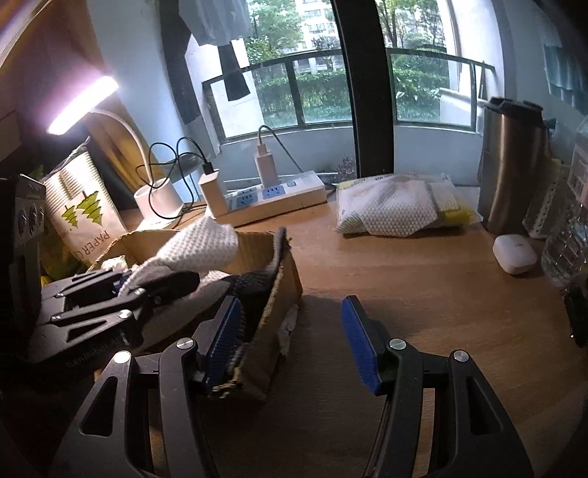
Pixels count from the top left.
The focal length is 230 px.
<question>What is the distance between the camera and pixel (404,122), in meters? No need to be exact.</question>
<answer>1.47</answer>
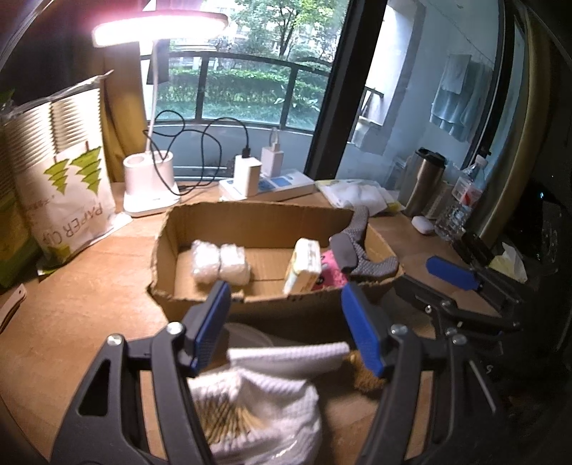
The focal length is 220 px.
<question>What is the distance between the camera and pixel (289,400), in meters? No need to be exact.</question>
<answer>0.13</answer>
